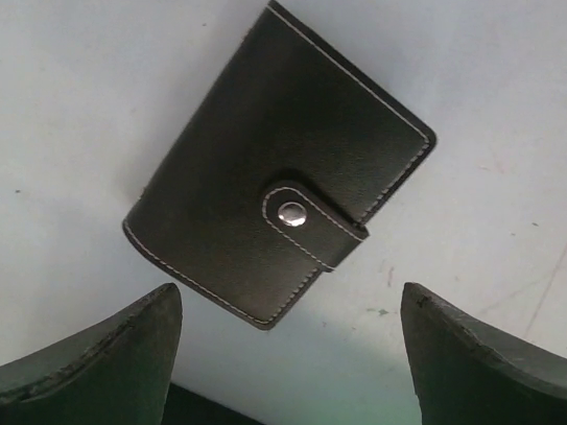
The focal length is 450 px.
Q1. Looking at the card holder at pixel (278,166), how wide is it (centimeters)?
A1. 7.6 centimeters

